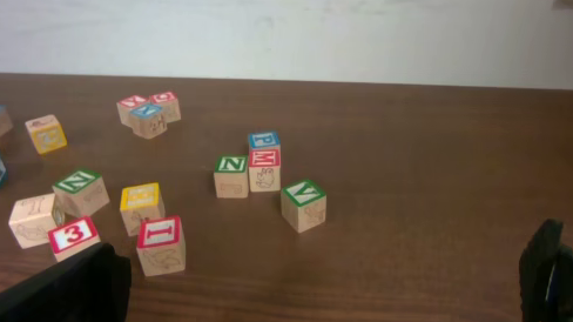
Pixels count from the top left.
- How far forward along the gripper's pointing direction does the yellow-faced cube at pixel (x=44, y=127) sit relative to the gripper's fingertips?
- 316 mm
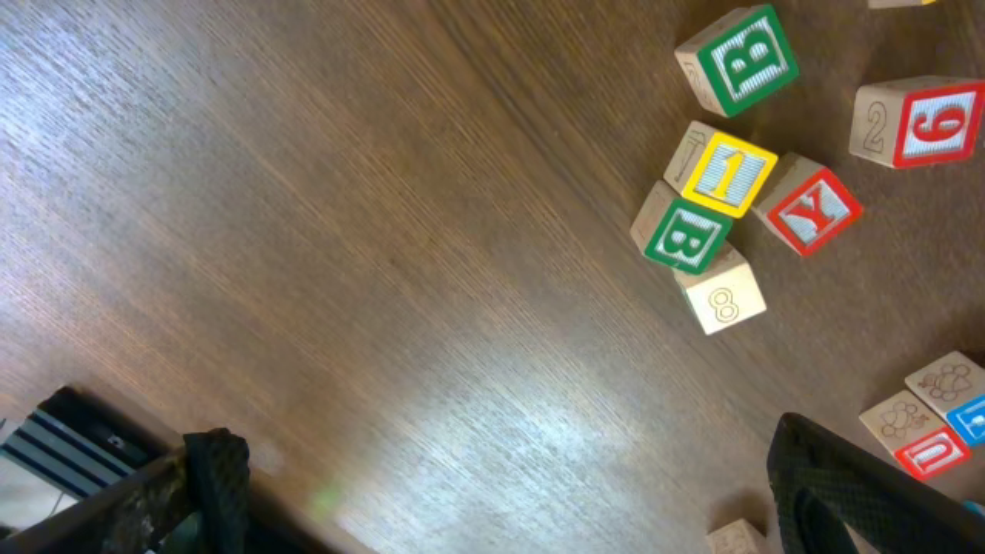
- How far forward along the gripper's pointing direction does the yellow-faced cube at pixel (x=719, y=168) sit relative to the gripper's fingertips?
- 136 mm
